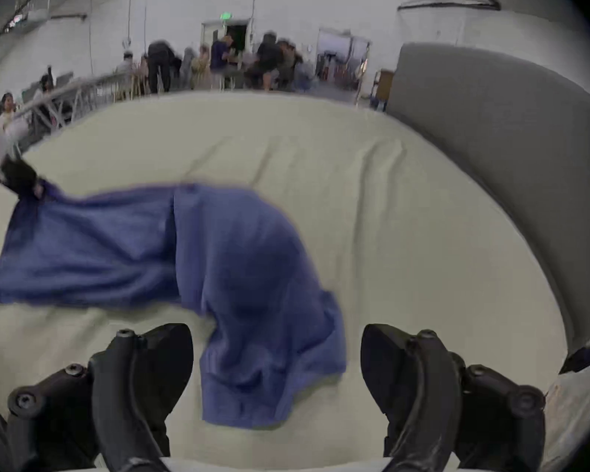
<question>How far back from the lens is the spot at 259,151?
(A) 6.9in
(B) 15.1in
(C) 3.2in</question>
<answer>B</answer>
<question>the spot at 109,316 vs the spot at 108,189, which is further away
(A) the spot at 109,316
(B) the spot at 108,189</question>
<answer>B</answer>
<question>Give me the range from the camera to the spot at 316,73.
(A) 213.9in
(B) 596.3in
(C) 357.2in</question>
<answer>A</answer>
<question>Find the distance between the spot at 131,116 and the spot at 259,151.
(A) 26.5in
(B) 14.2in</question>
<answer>A</answer>
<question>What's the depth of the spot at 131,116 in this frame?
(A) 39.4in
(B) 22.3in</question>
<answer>B</answer>
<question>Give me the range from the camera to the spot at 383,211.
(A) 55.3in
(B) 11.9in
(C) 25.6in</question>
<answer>B</answer>
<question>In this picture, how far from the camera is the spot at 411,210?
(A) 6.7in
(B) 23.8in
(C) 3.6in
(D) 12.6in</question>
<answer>D</answer>
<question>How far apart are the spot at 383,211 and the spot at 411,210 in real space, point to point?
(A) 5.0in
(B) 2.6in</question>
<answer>B</answer>
